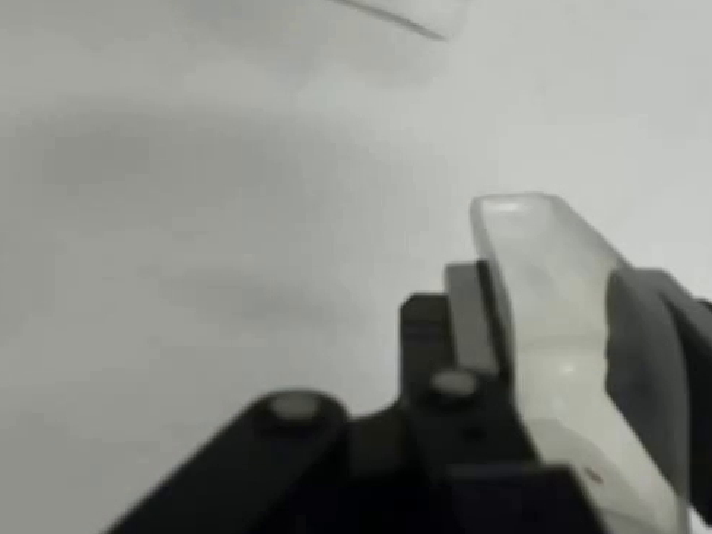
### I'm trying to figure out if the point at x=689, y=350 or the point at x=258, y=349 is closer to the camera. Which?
The point at x=689, y=350.

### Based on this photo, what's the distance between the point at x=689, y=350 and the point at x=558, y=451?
About 2.5cm.

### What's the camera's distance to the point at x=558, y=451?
About 14.4cm.

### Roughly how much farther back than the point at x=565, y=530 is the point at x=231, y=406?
About 22.5cm.

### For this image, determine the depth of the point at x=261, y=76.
About 32.9cm.

